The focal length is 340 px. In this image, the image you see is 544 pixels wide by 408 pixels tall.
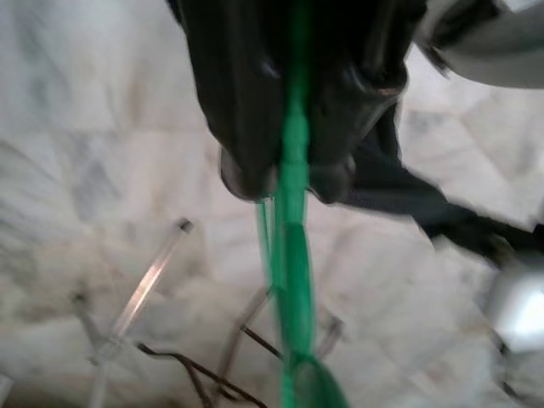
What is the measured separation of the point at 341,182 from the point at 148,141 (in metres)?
0.827

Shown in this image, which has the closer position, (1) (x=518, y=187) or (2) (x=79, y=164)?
(2) (x=79, y=164)

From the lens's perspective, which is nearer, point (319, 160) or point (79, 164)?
point (319, 160)

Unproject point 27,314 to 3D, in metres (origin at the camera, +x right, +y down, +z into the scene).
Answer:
(-0.755, 0.328, 1.022)

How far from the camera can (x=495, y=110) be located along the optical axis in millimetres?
891

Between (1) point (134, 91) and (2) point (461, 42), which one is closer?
(2) point (461, 42)

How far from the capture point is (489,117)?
0.901 metres

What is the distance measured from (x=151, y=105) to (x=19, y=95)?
0.965ft

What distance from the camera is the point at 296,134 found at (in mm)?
70

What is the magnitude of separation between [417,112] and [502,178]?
1.308 ft

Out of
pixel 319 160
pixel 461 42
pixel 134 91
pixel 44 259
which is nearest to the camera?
pixel 319 160

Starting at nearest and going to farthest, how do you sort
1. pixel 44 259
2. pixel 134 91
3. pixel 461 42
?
pixel 461 42 → pixel 134 91 → pixel 44 259

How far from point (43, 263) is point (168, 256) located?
14.72 inches

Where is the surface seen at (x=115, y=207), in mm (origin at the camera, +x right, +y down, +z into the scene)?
(-423, 1, 899)

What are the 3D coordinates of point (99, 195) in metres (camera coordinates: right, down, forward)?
(-0.454, -0.033, 0.877)

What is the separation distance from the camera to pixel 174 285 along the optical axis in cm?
106.2

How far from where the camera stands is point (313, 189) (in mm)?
89

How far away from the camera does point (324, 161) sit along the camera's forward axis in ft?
0.254

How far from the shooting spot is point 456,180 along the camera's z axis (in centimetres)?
100.3

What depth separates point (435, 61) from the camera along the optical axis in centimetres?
45.8

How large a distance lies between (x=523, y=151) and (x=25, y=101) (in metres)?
1.324

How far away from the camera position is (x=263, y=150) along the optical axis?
0.237 feet
